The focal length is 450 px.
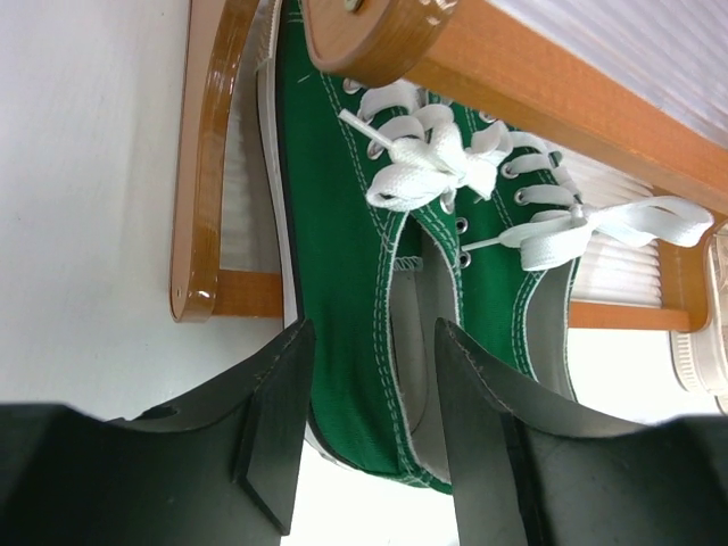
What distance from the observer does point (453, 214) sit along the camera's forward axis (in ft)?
0.52

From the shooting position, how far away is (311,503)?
0.729 ft

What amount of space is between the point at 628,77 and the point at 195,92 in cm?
16.1

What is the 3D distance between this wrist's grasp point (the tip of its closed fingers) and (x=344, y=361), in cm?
1.9

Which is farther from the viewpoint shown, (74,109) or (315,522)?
(315,522)

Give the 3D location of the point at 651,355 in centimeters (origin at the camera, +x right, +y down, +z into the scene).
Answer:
(28.0, 8.1, 43.8)

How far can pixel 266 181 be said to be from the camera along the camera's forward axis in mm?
227

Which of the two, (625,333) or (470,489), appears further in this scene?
(625,333)

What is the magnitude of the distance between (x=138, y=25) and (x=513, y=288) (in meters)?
0.21

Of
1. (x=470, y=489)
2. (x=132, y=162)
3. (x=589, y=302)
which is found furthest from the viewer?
(x=589, y=302)

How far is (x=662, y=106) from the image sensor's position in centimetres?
14.3

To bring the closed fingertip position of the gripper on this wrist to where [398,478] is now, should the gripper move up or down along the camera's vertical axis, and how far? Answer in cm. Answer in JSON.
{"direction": "down", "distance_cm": 5.3}

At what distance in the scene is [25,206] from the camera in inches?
6.73

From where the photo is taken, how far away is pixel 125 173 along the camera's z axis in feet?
0.63

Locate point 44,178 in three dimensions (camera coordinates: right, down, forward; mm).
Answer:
(-130, -38, 176)

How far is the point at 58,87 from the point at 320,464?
8.22 inches

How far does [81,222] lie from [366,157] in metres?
0.12

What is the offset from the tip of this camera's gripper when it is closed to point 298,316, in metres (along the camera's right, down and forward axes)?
(-0.028, -0.003, 0.021)

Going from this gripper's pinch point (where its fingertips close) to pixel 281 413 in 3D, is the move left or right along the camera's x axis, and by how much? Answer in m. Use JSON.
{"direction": "left", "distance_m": 0.021}

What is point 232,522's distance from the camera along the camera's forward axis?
7.2cm

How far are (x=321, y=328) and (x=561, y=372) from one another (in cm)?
11.5

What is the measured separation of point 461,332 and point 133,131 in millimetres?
169

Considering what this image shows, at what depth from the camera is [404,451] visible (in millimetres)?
148

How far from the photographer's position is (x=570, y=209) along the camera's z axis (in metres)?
0.19

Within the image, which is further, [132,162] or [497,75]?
[132,162]

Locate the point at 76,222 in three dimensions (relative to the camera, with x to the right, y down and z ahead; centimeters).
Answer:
(-12.0, -2.1, 18.0)

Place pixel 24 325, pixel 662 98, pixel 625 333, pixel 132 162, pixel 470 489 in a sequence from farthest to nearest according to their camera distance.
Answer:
pixel 625 333 > pixel 132 162 > pixel 24 325 > pixel 662 98 > pixel 470 489
